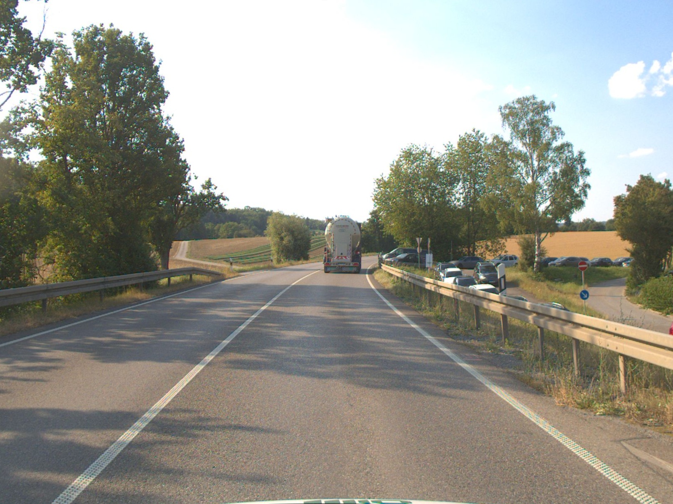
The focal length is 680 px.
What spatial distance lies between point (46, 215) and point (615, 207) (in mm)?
56942

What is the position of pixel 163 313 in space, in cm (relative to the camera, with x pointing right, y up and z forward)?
(-419, -143, 1636)

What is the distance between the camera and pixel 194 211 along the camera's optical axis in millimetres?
59108

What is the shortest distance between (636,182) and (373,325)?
55.5 meters

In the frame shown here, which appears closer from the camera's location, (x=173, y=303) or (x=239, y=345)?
(x=239, y=345)

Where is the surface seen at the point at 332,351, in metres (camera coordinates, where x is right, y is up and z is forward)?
(-0.07, -1.42, 10.12)

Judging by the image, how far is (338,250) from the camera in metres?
46.3

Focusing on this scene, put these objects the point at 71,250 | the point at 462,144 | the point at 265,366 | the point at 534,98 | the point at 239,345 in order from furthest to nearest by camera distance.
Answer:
1. the point at 462,144
2. the point at 534,98
3. the point at 71,250
4. the point at 239,345
5. the point at 265,366

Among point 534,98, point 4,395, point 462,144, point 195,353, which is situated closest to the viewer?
point 4,395

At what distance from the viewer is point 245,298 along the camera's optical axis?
2142cm

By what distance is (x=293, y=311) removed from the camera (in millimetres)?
16869

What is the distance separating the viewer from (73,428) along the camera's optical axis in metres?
5.78

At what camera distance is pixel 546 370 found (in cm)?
861

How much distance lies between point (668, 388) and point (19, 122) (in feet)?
78.3

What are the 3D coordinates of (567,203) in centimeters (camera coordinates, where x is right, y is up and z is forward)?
(1995, 402, 5912)

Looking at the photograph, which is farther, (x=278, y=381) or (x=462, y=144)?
(x=462, y=144)

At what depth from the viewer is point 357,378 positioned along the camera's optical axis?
8.20 metres

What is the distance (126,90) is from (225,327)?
18.6 meters

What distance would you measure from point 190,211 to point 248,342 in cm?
4929

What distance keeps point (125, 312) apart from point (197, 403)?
10532 mm

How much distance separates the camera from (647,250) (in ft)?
184

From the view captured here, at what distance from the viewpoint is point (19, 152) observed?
78.4 ft

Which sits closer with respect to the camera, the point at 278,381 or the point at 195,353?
the point at 278,381
